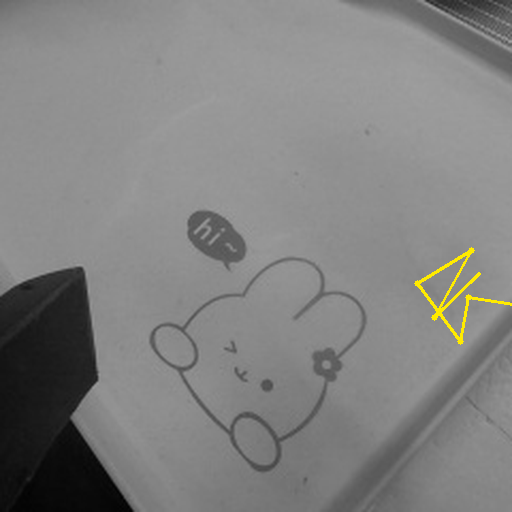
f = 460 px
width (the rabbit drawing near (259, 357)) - 71 millimeters.
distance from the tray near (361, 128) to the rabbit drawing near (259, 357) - 125 millimeters.
